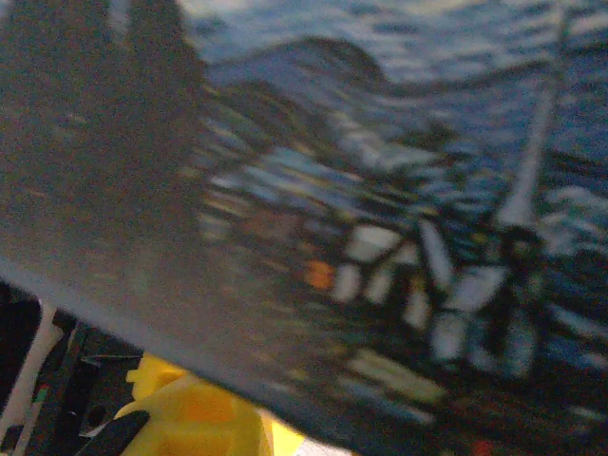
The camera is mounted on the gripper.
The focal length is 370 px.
Range to the point at (76, 427)?
A. 10.2 cm
B. 16.1 cm
Answer: A. 10.2 cm
Say which is more distant from the camera: the point at (111, 386) or the point at (200, 392).
A. the point at (111, 386)
B. the point at (200, 392)
Answer: A. the point at (111, 386)
From the point at (111, 386), how far is the point at (200, 392)?
A. 3.0 cm
B. 5.5 cm
Answer: B. 5.5 cm
how far away is the point at (162, 425) from the camera in this shot
A. 6.1 cm
B. 3.1 cm
Answer: A. 6.1 cm
From where this photo was taken, how far away is the point at (83, 379)?
A. 6.0 cm
B. 10.9 cm
Answer: B. 10.9 cm
So how far away from us is the point at (150, 382) in this picture?
A. 3.0 cm
B. 10.8 cm
C. 20.6 cm
D. 5.7 cm
Answer: B. 10.8 cm
Where along the depth axis is the point at (100, 422), counting from the camera?
A. 10.5 cm
B. 7.1 cm
C. 15.5 cm
D. 22.9 cm
Answer: A. 10.5 cm
